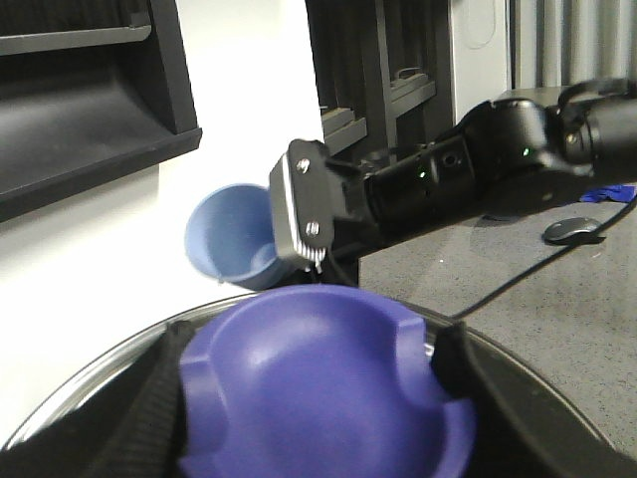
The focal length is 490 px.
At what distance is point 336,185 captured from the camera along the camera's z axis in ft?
1.060

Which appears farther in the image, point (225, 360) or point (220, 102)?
point (220, 102)

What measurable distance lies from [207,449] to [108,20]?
1.434ft

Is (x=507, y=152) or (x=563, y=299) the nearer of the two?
(x=507, y=152)

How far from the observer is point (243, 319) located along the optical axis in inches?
3.92

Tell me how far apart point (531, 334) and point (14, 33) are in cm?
63.9

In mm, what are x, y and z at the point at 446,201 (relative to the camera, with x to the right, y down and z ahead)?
(80, -10, 306)

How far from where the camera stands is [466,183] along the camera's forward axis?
29.9cm

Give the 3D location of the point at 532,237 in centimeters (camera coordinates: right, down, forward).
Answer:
(38.3, 3.7, 88.0)

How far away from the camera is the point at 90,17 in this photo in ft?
1.358

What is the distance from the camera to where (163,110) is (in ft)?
1.619

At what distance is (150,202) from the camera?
55.9 centimetres

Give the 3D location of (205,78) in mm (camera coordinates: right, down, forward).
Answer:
(-142, -173, 611)

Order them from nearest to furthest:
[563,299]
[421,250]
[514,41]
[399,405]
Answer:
[399,405], [563,299], [421,250], [514,41]

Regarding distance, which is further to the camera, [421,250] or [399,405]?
[421,250]

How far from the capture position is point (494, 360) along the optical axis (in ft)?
0.285

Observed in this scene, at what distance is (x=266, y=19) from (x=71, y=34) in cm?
36.3

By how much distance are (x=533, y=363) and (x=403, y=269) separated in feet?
0.958

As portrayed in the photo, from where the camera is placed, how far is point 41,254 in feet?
1.490

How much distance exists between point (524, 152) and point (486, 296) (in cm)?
50.0

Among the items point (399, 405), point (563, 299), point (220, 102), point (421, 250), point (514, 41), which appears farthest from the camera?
point (514, 41)

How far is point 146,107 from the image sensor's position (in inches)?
19.61

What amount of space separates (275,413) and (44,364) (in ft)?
1.535
